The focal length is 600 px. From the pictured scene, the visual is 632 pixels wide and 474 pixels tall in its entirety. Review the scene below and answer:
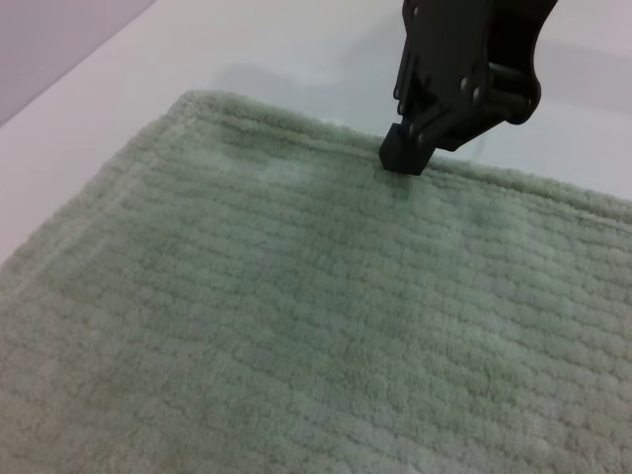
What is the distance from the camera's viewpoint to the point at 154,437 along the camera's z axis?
0.210 meters

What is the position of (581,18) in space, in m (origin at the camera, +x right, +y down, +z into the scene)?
(0.181, -0.147, 0.404)

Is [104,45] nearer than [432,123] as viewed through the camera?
No

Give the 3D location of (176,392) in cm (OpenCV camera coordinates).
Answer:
(-4.9, 5.6, 22.0)

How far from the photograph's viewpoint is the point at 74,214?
0.280m

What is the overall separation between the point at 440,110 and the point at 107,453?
17.3cm

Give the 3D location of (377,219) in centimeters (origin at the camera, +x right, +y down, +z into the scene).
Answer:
(3.1, -0.9, 27.3)

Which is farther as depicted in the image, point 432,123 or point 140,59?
point 140,59

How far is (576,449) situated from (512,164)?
5.99 inches

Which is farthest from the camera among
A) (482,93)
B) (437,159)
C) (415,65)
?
(437,159)

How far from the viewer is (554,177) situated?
303 mm

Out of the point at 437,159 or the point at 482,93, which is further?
the point at 437,159

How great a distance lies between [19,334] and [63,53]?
19.4cm

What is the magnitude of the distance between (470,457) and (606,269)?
104 millimetres

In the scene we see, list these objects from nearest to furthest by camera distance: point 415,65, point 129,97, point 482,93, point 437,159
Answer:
1. point 482,93
2. point 415,65
3. point 437,159
4. point 129,97

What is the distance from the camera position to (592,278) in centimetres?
24.9

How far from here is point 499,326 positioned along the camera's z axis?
0.773ft

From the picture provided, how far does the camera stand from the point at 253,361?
0.228m

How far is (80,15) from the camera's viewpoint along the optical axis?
1.193ft

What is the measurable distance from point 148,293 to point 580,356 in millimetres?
170

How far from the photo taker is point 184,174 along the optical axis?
0.296 m

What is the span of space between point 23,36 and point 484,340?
11.30 inches

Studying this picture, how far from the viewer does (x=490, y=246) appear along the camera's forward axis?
26.1 cm
